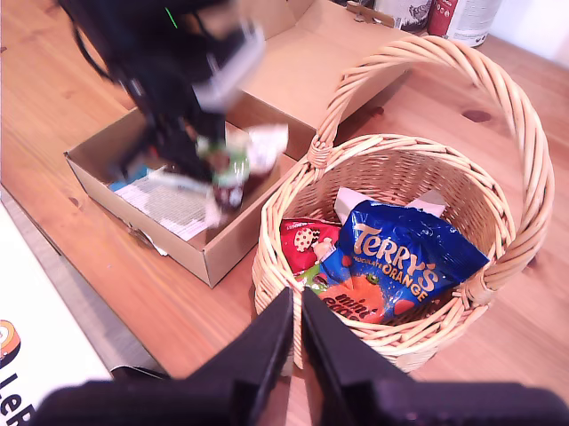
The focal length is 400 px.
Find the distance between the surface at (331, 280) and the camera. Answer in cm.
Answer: 34.1 cm
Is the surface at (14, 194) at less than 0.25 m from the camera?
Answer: no
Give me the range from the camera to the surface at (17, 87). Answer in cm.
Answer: 57.0 cm
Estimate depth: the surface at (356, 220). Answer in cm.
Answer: 32.0 cm
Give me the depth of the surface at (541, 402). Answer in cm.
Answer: 5.3 cm
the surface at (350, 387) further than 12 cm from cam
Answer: no
